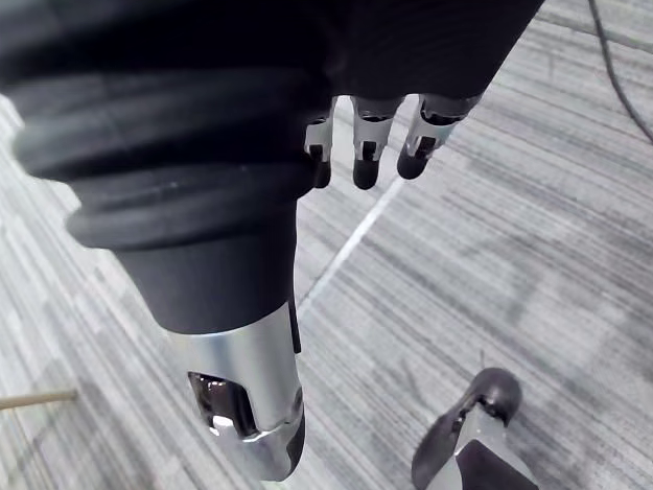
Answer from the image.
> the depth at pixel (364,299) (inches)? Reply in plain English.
The camera is separated from pixel (364,299) by 20.5 inches.
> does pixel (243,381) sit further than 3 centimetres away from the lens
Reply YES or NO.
YES.
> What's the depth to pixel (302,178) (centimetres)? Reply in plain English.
The camera sees pixel (302,178) at a depth of 6.1 centimetres.
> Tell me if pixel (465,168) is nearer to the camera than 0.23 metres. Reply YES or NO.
NO.
